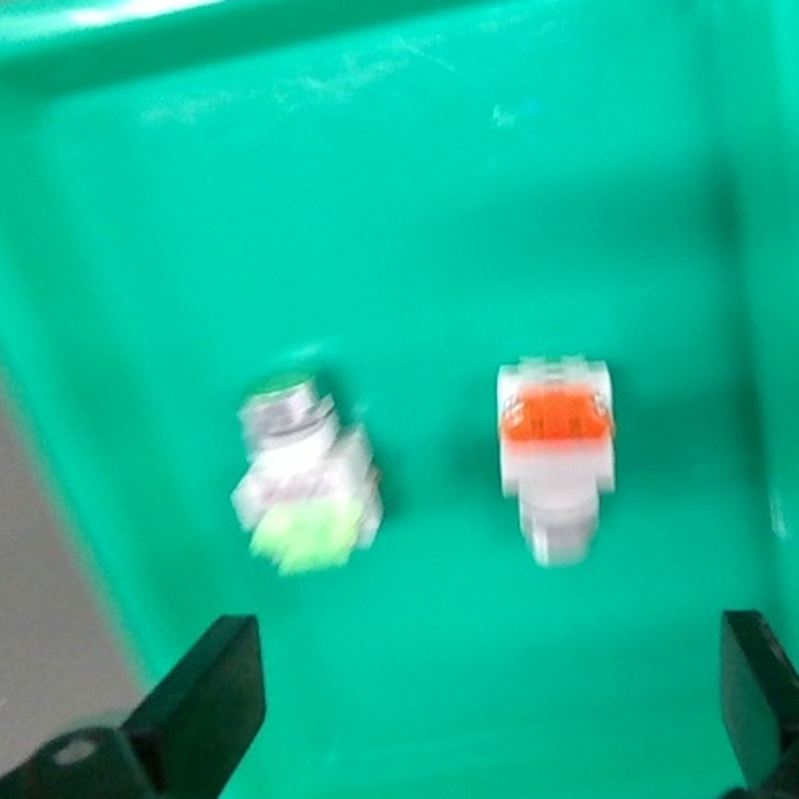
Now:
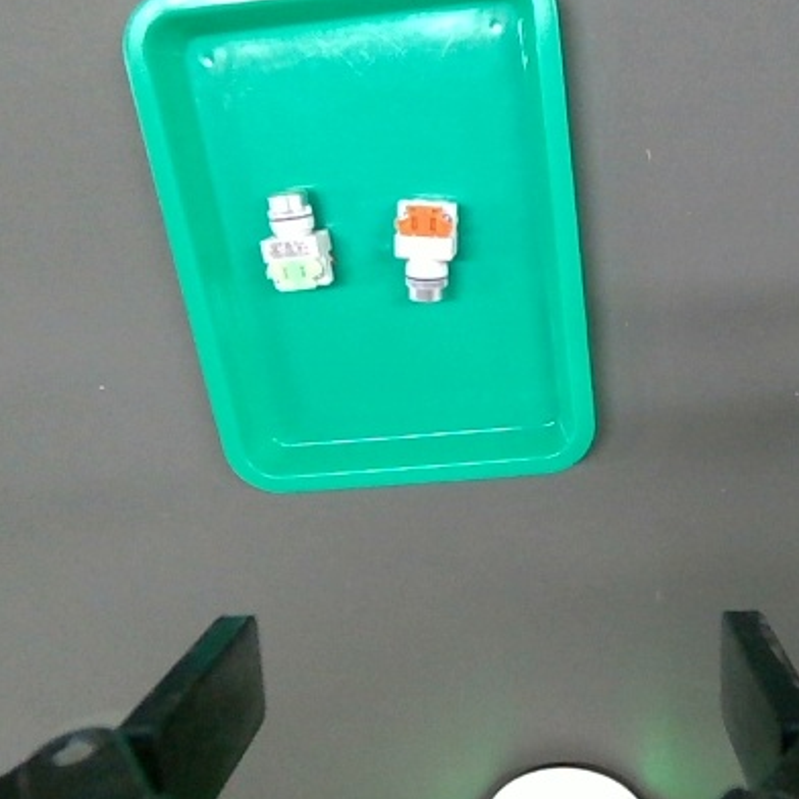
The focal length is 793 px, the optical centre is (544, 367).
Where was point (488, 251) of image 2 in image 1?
[663, 435]
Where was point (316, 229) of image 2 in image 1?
[343, 435]
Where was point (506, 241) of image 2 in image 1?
[697, 415]
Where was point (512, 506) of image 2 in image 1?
out of view
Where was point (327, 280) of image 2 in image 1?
[373, 529]
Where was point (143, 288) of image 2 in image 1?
[37, 556]
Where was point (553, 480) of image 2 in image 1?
hidden
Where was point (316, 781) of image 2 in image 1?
out of view
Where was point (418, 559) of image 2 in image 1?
out of view
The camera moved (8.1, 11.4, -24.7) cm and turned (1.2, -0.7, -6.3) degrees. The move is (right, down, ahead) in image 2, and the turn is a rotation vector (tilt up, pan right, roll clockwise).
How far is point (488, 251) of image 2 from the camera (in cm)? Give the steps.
In image 1: (663, 435)
Lens distortion: small
With the camera's turn undone = (663, 435) rotated by (-1.2, 0.7, 6.3) degrees = (664, 465)
Disparity in y = 465 - 251 = 214 px
Pixels from centre = 465 - 367 = 98 px
Depth = (focal length · move down - pixels from centre · move ahead) / disparity = (793 · 11.4 - 98 · (-24.7)) / 214 = (9040.2 - (-2420.6)) / 214 = 11460.8 / 214 = 53.6 cm
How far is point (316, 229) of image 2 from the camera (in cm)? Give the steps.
In image 1: (343, 435)
Lens distortion: small
With the camera's turn undone = (343, 435) rotated by (-1.2, 0.7, 6.3) degrees = (346, 430)
Disparity in y = 430 - 229 = 201 px
Pixels from centre = 430 - 367 = 63 px
Depth = (focal length · move down - pixels from centre · move ahead) / disparity = (793 · 11.4 - 63 · (-24.7)) / 201 = (9040.2 - (-1556.1)) / 201 = 10596.3 / 201 = 52.7 cm
